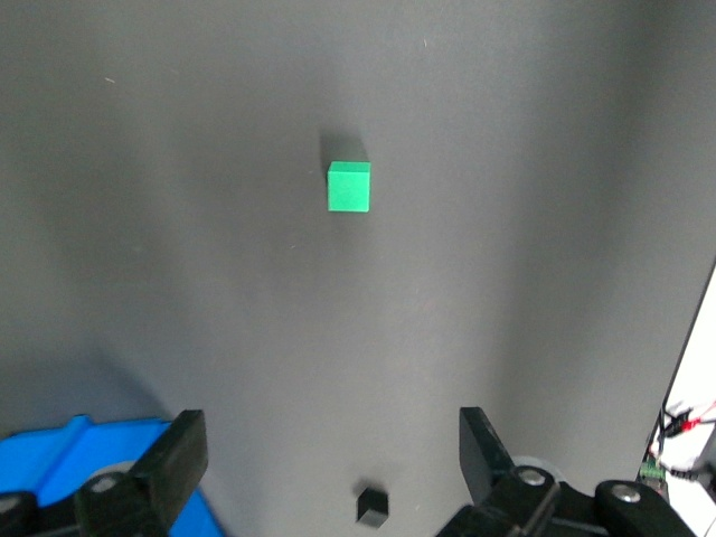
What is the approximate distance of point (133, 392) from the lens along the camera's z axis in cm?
53.9

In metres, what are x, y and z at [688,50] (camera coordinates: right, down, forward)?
(0.258, -0.175, 0.339)

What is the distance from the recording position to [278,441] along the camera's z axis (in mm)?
574

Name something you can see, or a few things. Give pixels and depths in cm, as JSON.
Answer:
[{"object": "black cube", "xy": [371, 505], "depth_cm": 60.5}, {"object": "green cube", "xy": [348, 186], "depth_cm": 37.1}]

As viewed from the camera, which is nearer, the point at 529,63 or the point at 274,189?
the point at 529,63

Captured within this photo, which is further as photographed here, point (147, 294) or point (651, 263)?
point (147, 294)

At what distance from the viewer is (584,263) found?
0.434m

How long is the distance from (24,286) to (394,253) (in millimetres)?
403

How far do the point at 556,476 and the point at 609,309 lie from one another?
0.276 m

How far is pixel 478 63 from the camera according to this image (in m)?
0.349

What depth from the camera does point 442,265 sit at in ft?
1.445

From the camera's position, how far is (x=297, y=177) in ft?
1.318

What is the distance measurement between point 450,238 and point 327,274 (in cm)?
13.0

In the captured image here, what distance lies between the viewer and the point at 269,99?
14.50 inches

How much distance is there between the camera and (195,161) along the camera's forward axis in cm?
39.6

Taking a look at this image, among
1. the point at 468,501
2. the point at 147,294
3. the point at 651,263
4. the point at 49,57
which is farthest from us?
the point at 468,501

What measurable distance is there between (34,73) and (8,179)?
0.110 m

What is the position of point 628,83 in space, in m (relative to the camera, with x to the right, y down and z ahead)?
(0.218, -0.156, 0.352)
